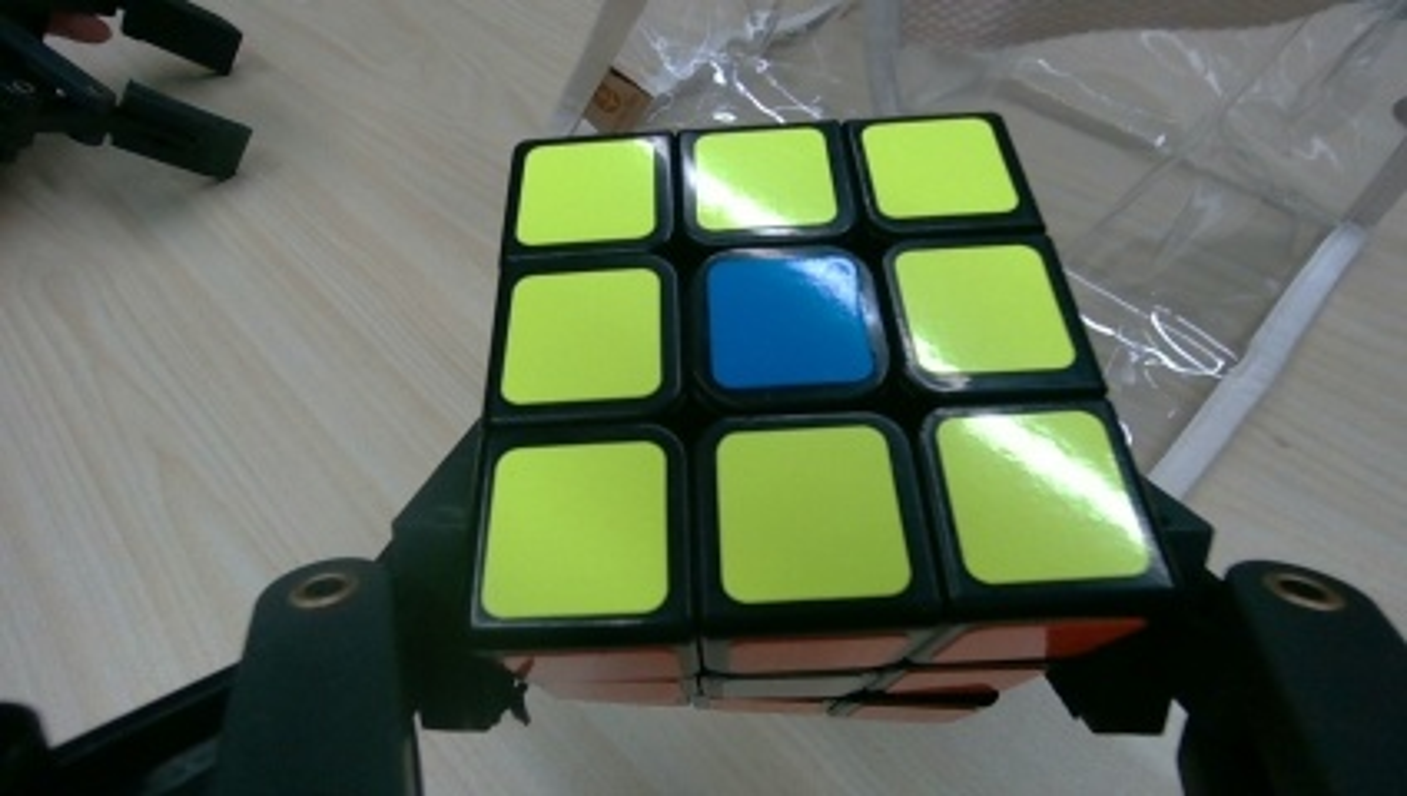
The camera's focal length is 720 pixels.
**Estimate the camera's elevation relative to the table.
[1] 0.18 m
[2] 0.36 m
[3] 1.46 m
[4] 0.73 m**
1

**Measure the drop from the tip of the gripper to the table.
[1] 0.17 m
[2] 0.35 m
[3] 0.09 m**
3

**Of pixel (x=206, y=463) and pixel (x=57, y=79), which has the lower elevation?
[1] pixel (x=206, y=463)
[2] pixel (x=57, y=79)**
1

